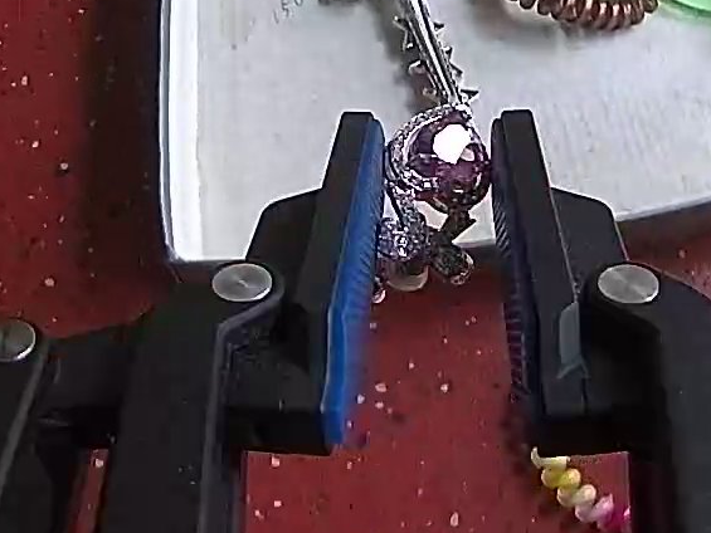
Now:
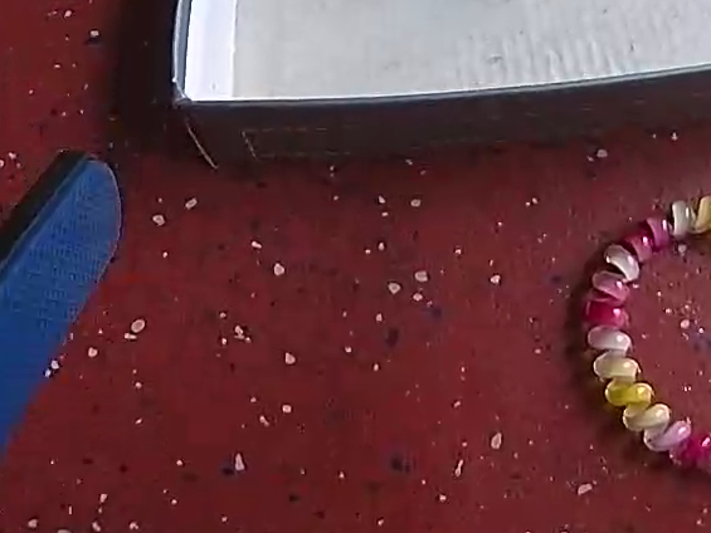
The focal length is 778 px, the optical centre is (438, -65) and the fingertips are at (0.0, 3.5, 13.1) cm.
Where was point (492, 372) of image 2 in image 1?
[447, 465]
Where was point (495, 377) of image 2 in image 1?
[449, 469]
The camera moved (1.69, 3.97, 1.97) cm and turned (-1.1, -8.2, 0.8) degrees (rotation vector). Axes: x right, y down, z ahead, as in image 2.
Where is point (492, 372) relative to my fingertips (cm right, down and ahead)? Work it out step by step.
Match in image 1: (447, 465)
Lens distortion: too large to triangulate
Depth by eye ~ 15.1 cm
Right of the camera ~ 1.2 cm
Down from the camera ~ 9.6 cm
Offset = (right, down, depth) - fingertips = (1.2, 9.6, 15.1) - (0.0, 3.5, 13.1) = (1.2, 6.1, 2.0) cm
If I closed now, would that point be between the fingertips? no
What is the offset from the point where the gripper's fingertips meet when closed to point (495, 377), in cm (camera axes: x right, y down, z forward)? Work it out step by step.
Match in image 1: (449, 469)
Lens distortion: too large to triangulate
Depth by eye ~ 15.0 cm
Right of the camera ~ 1.2 cm
Down from the camera ~ 9.7 cm
Offset = (right, down, depth) - fingertips = (1.2, 9.7, 15.0) - (0.0, 3.5, 13.1) = (1.2, 6.2, 1.9) cm
If I closed now, would that point be between the fingertips? no
